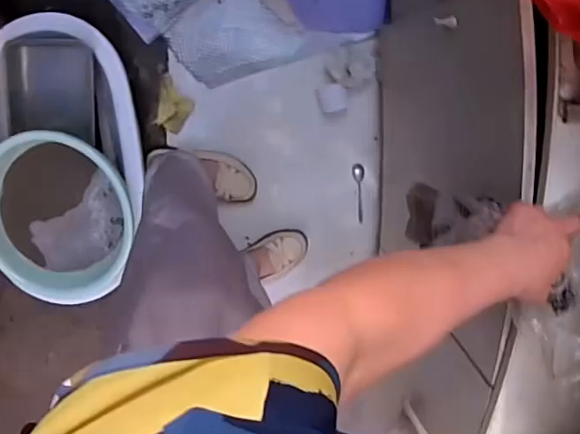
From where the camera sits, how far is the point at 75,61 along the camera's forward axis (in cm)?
99.0

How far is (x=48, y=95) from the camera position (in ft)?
3.38

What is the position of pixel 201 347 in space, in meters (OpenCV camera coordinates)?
(-0.039, 0.059, 0.239)

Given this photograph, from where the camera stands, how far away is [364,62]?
1114 mm

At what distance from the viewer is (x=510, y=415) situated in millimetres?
604

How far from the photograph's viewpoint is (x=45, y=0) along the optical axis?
1.05 m

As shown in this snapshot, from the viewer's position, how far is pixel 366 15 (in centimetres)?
112.6

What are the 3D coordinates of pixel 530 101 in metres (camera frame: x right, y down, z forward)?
(0.271, -0.125, 0.550)

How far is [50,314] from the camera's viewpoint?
1.23 metres

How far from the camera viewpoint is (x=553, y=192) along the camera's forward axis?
545mm

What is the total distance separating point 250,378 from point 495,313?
0.49 meters

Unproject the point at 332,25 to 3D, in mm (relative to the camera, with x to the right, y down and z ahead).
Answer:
(109, -413, 1139)

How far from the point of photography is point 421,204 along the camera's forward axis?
693mm
